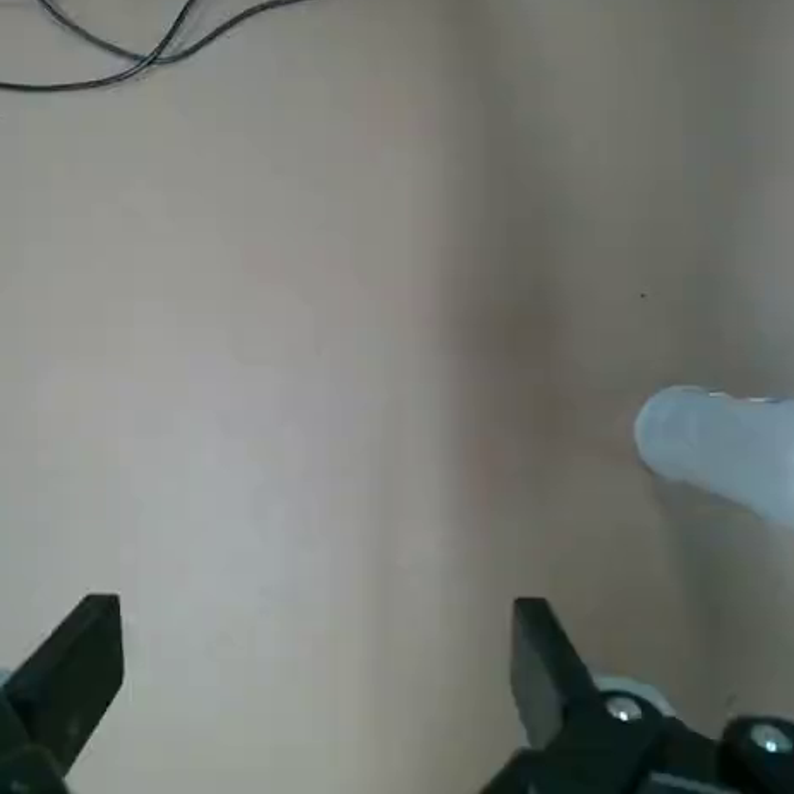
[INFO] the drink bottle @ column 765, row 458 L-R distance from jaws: 27.0cm right
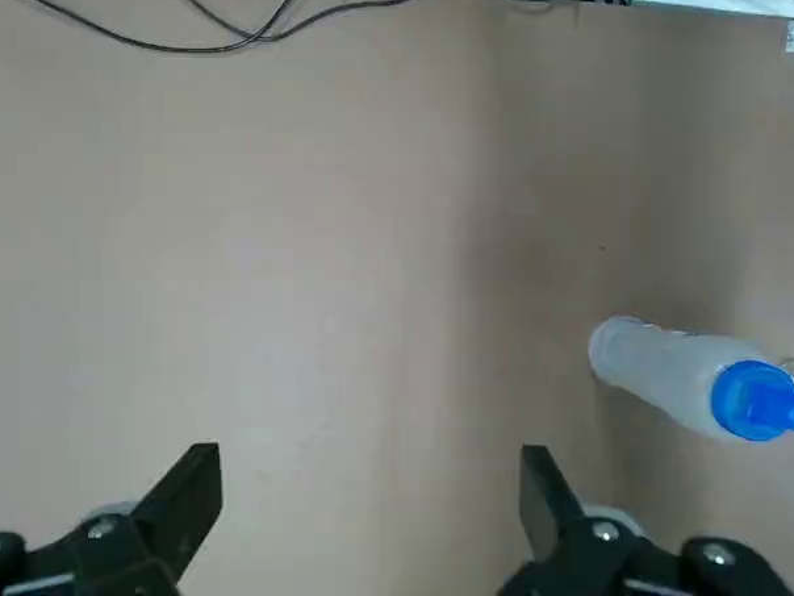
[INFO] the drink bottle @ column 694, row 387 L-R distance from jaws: 25.4cm right
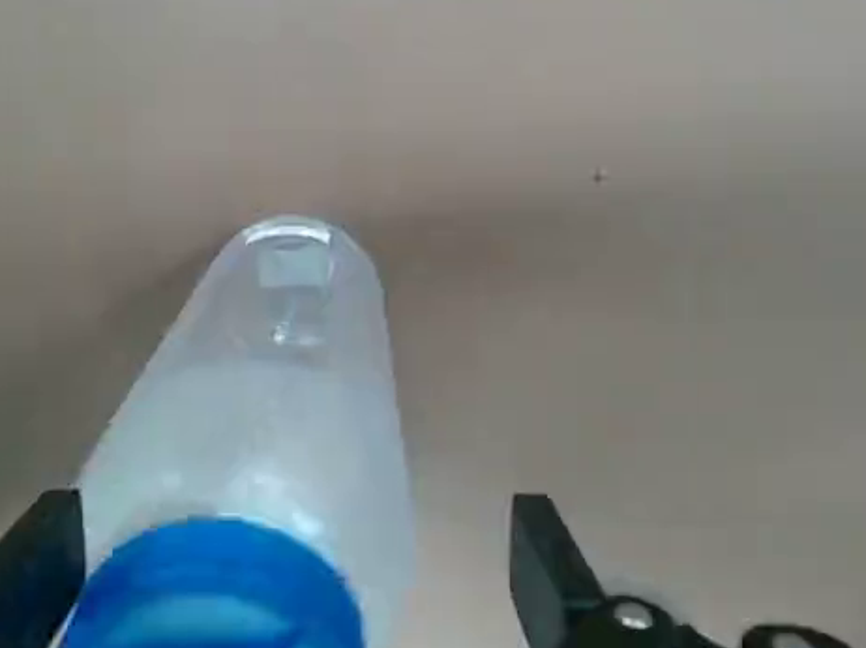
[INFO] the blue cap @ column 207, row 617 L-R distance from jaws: 1.5cm left
